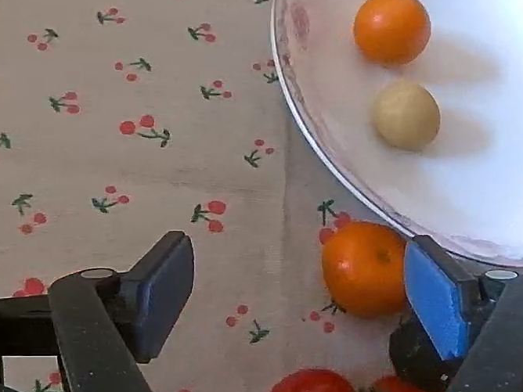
### Quick check: width of the small tan round fruit at (406, 110), in cm?
About 2.8 centimetres.

### Based on this photo, what's the distance between the small tan round fruit at (406, 110) and the round orange fruit at (389, 26), in cm?
Estimated: 3.9 centimetres.

### What is the depth value of the small tan round fruit at (406, 110), in cm?
The camera is 22.5 centimetres from the small tan round fruit at (406, 110).

### From where this photo was taken, how far away is the round orange fruit at (389, 26), in cm?
24.1 centimetres.

